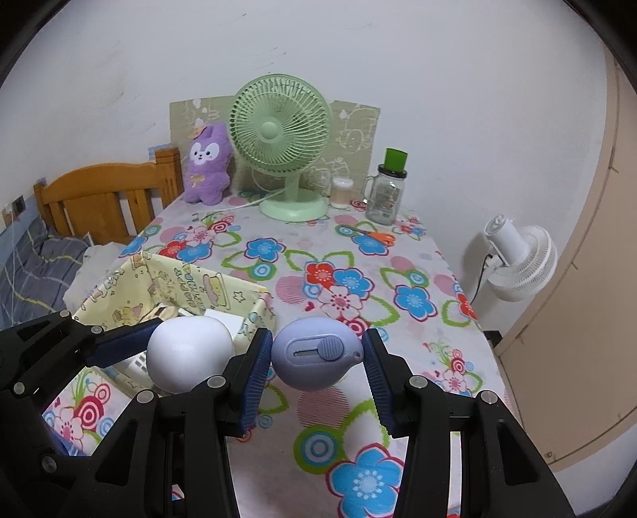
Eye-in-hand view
Prompt: Give me the depth of point (328, 463). [inches] Tell me briefly.
Response: 7.6 in.

Prompt: the depth at point (467, 104) in inches? Answer in a sentence.
Response: Its depth is about 18.8 in.

Prompt: What is the distance between the camera and point (486, 303) in inches? Tell me briefly.
Response: 39.0 in or so.

Prompt: Need depth of point (392, 350) from the camera. [inches] Tell me briefly.
Response: Estimated at 12.3 in.

Prompt: If I drew a straight line from point (411, 261) to point (392, 350), how long would it be in inches? Tell me briefly.
Response: approx 9.3 in

